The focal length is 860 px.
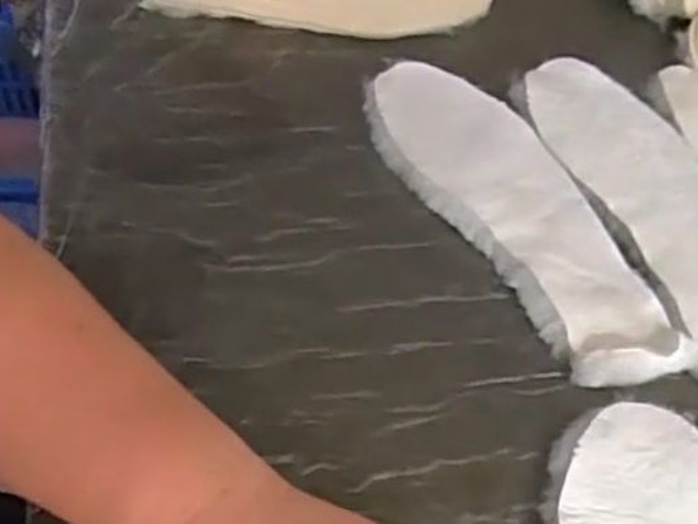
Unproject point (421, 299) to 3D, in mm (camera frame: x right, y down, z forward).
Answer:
(43, 22, 506)

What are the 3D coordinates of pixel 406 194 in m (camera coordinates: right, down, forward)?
(0.038, -0.045, 0.560)

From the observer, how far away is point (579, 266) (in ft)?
1.69

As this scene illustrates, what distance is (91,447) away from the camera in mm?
277

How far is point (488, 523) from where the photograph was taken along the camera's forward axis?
1.380 ft

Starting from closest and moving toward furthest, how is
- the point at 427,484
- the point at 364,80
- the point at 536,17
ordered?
the point at 427,484
the point at 364,80
the point at 536,17

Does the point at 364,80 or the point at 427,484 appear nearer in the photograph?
the point at 427,484

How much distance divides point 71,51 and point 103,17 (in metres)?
0.05

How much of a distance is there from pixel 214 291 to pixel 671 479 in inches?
10.45

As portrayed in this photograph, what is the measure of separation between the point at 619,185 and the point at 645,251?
0.177 ft

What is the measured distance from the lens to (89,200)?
1.755 ft

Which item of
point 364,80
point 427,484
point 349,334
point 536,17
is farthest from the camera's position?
point 536,17

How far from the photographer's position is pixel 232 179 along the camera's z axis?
0.55 metres

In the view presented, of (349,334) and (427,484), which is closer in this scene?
(427,484)

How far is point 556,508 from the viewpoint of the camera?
41.3 cm

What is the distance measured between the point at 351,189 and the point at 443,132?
0.08m

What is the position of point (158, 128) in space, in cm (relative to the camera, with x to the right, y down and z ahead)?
(-12.9, -9.1, 58.0)

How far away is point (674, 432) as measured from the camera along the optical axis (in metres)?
0.44

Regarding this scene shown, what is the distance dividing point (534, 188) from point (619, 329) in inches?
4.54

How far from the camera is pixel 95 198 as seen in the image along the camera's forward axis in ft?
1.76

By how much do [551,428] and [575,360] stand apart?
44 millimetres

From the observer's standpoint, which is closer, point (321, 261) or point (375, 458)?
point (375, 458)

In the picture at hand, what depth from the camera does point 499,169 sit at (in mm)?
563
